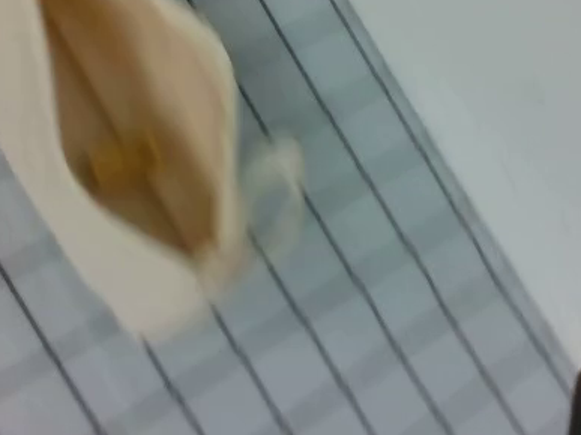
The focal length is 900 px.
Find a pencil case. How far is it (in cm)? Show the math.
Position in the image: (26, 98)
Edge pixels: (17, 176), (216, 35)
Apparent span = √((216 − 17)² + (176 − 35)²) = 244 px
Real span ≈ 11.2 cm
Depth = focal length × real span ÷ apparent span = 900 × 11.2 ÷ 244 = 41.3 cm
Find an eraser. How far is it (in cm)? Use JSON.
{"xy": [120, 167], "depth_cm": 44.7}
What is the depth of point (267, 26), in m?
0.517
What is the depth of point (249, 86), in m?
0.503
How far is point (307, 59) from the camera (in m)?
0.522
